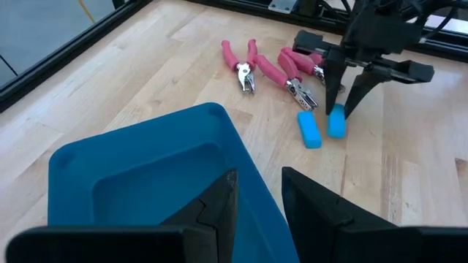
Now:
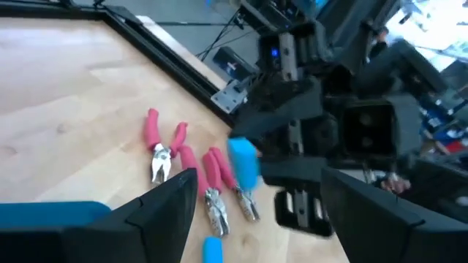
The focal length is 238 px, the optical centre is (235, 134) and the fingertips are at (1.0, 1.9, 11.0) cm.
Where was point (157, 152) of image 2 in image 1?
[239, 70]
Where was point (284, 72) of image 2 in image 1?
out of view
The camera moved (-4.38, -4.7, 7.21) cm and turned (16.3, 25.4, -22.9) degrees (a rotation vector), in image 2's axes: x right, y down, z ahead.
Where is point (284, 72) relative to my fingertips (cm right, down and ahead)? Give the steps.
Same point in image 1: out of view, so can't triangulate
Estimated depth ≈ 20.0 cm
Right of the camera = (x − centre x) × depth / focal length = (284 − 235) × 20.0 / 238 = 4.1 cm
Down from the camera = (y − centre y) × depth / focal length = (72 − 134) × 20.0 / 238 = -5.2 cm
Offset = (right, down, depth) − fingertips = (4.1, -5.2, 20.0) − (1.0, 1.9, 11.0) = (3.1, -7.1, 9.0) cm
Would the fingertips close on that exact spot? no
